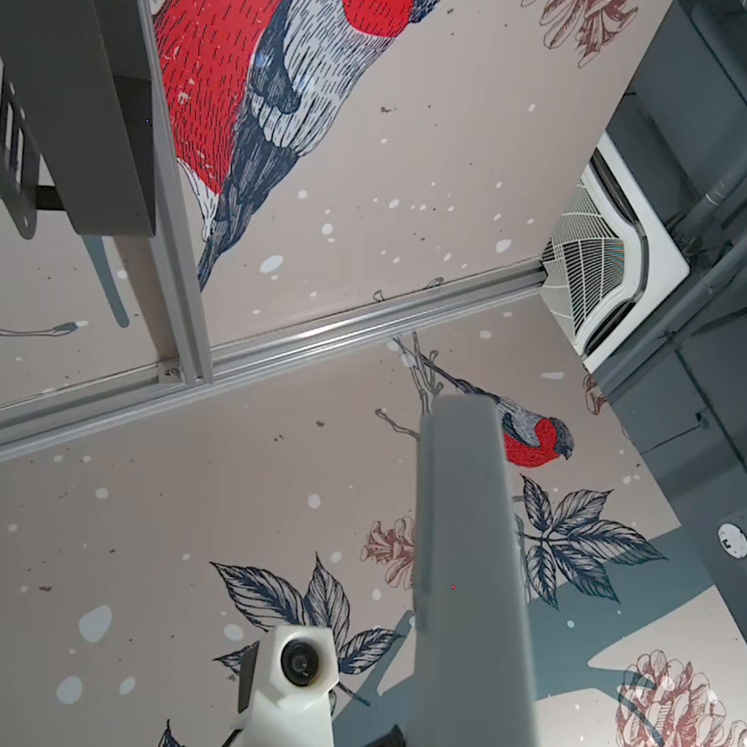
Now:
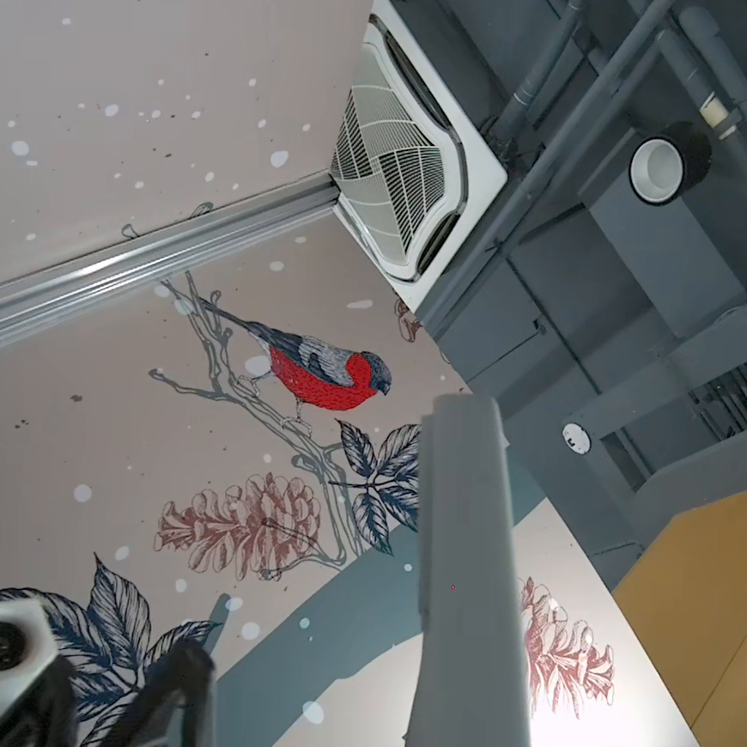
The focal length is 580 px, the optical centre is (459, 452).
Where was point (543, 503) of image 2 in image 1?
[710, 590]
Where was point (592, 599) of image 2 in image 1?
out of view
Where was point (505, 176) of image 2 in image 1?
[687, 270]
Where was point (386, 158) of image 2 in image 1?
[570, 246]
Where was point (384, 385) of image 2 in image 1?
[566, 450]
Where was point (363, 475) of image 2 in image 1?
[539, 529]
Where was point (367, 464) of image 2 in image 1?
[543, 520]
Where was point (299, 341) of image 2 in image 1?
[496, 400]
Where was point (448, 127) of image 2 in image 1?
[635, 222]
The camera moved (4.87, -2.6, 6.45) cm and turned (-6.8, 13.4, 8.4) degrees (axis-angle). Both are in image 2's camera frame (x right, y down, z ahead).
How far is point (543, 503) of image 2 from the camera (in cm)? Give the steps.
In image 1: (710, 590)
Lens distortion: small, but non-square pixels can throw off triangulation
Depth ≈ 79.2 cm
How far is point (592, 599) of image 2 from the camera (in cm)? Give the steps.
In image 1: out of view, so can't triangulate
Depth ≈ 79.1 cm
